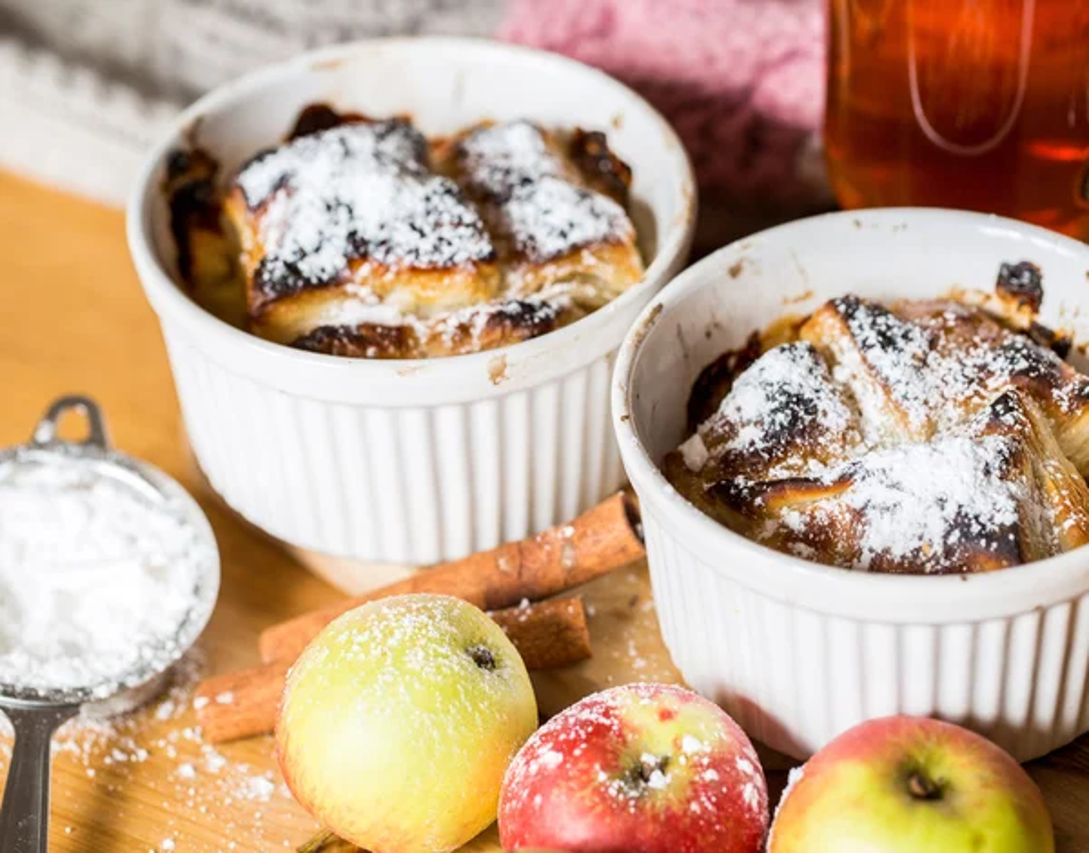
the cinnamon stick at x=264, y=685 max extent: 7.6 centimetres
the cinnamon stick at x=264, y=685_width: 1.3 centimetres
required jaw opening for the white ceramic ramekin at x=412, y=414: 10.6 centimetres
